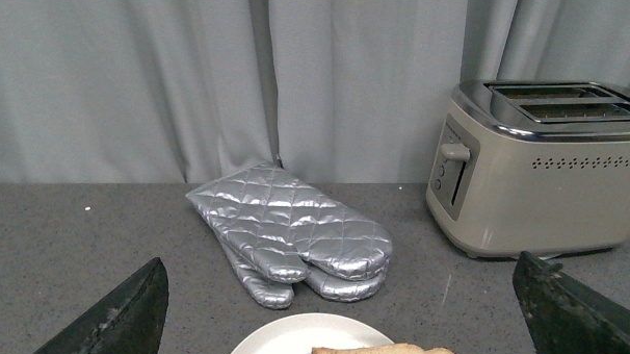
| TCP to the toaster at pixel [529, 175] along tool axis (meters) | 0.315 |
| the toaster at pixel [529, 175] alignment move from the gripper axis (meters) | 0.241 to the right and 0.140 down |
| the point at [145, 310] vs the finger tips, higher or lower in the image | lower |
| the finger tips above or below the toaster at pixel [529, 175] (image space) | below |
